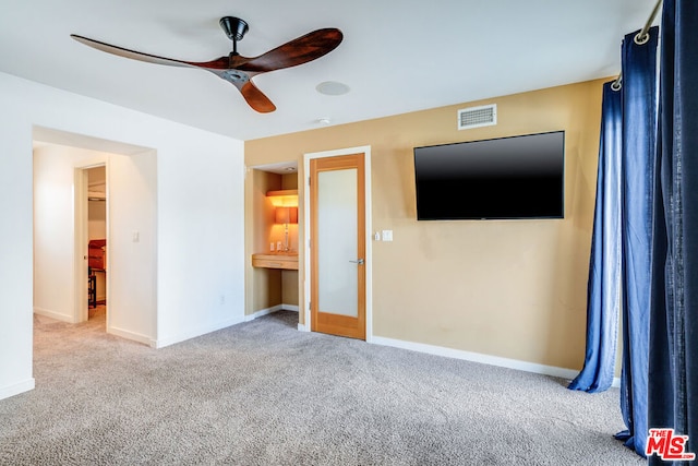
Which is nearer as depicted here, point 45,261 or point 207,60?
point 207,60

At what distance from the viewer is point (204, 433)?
7.25 feet

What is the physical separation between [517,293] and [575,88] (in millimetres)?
1818

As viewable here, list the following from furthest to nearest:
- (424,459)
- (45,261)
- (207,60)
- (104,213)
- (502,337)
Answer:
(104,213)
(45,261)
(502,337)
(207,60)
(424,459)

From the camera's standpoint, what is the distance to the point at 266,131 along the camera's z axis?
4.36 metres

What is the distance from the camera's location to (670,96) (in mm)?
926

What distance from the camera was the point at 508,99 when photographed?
3.17 metres

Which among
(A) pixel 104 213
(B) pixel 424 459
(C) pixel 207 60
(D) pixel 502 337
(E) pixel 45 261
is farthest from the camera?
(A) pixel 104 213

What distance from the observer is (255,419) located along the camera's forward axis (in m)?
2.37

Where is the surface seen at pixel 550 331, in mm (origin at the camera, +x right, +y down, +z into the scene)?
(1771, 864, 3045)

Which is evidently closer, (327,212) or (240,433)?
(240,433)

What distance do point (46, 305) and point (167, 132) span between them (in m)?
3.52

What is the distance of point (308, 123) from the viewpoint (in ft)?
13.2

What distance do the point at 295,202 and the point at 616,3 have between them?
168 inches

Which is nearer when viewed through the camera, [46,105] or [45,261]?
[46,105]

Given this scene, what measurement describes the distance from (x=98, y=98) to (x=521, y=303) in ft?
14.2

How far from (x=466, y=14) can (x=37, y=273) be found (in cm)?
661

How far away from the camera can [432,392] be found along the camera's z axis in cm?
275

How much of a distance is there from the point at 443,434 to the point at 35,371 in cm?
358

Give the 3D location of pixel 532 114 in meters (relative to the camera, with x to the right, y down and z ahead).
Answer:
(1.64, -1.06, 3.08)

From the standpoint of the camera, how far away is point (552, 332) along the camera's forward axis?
9.96ft

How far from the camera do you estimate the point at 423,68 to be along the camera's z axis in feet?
8.68

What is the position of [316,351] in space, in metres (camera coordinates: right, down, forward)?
(-0.34, 1.25, 3.64)
